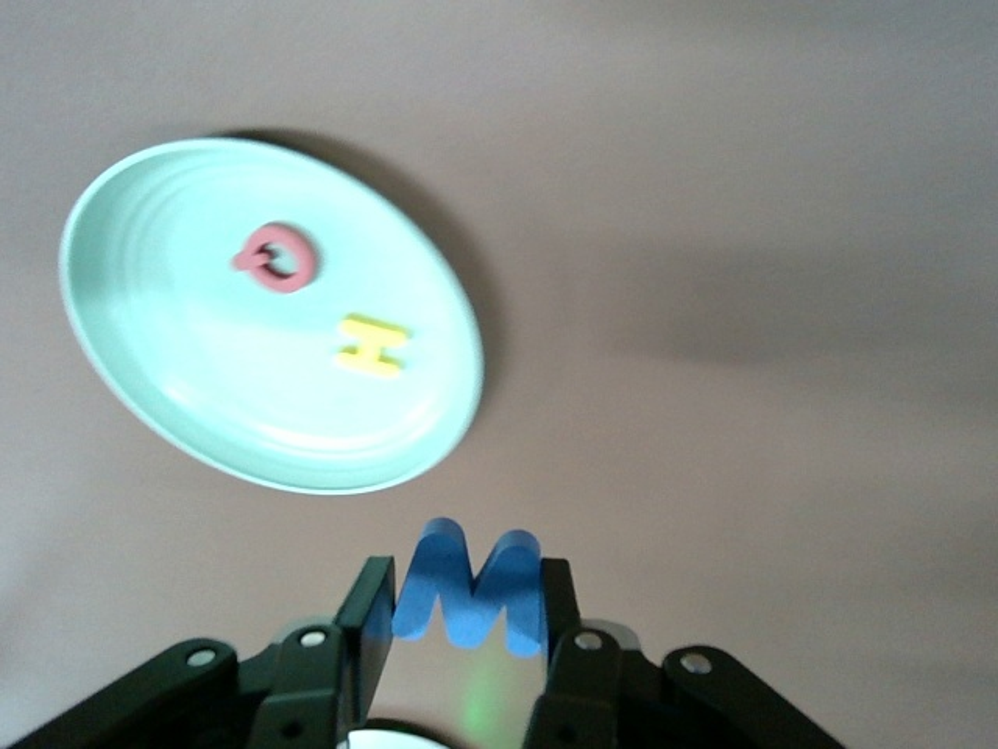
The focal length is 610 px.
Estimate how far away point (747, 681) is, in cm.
10.4
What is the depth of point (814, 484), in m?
0.339
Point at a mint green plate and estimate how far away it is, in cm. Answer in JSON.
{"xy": [334, 386], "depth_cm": 32.5}
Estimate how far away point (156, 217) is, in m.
0.275
